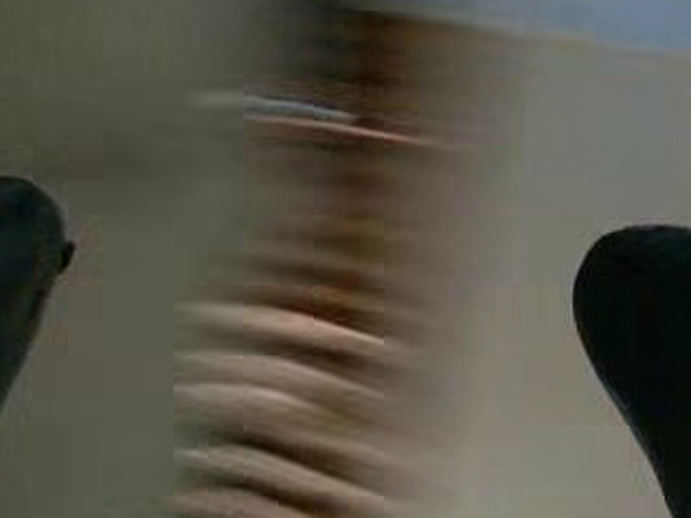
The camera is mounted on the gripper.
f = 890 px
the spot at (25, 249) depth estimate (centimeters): 7.8
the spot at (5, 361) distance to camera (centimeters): 8.3
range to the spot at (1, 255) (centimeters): 7.8
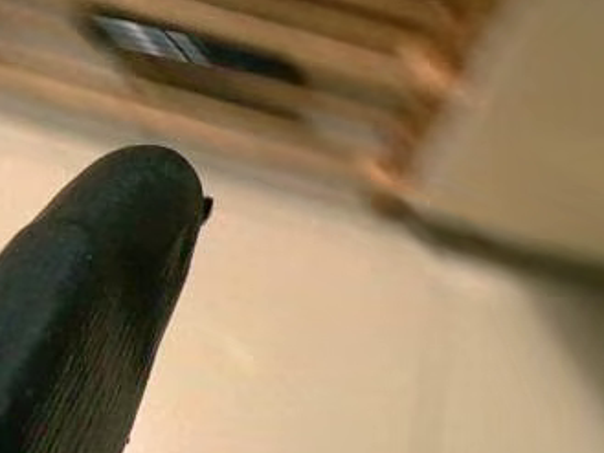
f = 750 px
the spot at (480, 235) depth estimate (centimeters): 85.0
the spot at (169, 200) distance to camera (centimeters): 9.2
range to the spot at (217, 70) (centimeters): 85.5
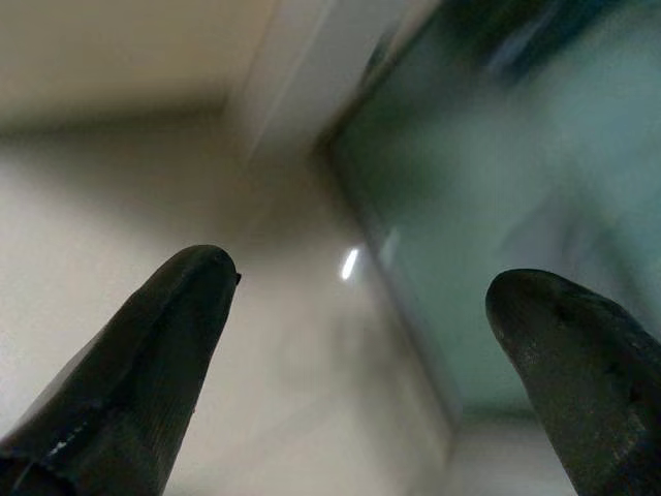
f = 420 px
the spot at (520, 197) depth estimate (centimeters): 78.8
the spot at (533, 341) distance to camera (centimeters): 8.2
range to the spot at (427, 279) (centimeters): 88.0
